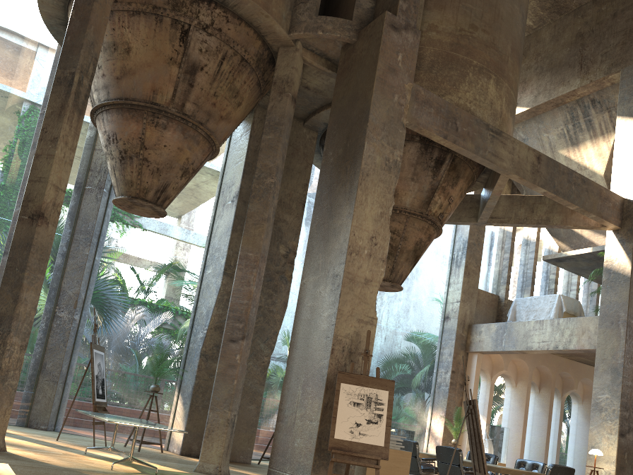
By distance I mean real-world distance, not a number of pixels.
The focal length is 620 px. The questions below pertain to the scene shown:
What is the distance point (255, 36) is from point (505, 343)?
30.0 feet

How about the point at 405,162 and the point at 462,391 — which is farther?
the point at 462,391

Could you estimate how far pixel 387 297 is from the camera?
192 ft

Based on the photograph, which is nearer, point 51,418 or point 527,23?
point 51,418

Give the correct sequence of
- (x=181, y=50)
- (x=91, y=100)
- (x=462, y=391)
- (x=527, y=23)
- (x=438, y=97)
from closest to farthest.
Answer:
(x=181, y=50)
(x=91, y=100)
(x=438, y=97)
(x=462, y=391)
(x=527, y=23)

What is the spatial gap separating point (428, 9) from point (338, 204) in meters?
4.69

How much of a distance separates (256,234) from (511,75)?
19.7 ft

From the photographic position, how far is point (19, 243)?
23.9 feet

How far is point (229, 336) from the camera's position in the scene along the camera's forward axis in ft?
27.9

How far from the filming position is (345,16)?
11861 millimetres

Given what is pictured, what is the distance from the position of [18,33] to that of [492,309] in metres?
39.9

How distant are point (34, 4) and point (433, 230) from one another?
20.7 m

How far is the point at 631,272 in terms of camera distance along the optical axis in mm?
12024

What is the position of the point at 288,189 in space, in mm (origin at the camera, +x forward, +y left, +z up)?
(11715, 517, 865)

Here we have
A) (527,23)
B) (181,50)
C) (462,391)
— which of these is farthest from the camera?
(527,23)

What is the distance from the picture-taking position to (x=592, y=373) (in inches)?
695

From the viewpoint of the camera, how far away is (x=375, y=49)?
28.9ft

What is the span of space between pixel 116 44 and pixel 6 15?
18.4 meters

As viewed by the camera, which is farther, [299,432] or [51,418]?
[51,418]

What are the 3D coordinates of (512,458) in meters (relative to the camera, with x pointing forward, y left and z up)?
(15.79, -5.19, -5.81)

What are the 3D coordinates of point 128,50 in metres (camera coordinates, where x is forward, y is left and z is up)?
(9.05, 2.62, 2.57)

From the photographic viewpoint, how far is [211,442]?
8.07 meters

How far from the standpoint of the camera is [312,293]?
327 inches
